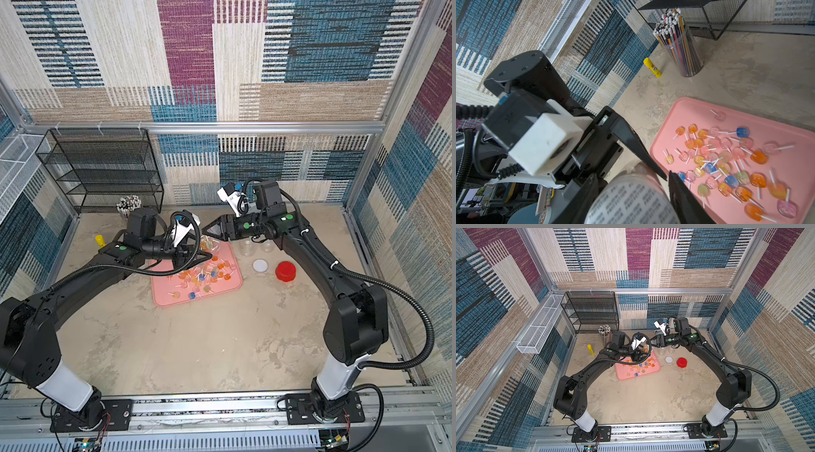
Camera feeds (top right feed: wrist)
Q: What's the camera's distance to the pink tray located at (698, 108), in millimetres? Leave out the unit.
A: 373
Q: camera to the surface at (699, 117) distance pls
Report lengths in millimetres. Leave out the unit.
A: 362
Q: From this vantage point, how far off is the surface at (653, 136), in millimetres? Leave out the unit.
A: 449
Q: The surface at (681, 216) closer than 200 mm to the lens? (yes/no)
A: Yes
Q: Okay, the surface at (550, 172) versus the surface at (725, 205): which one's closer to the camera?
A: surface at (550, 172)
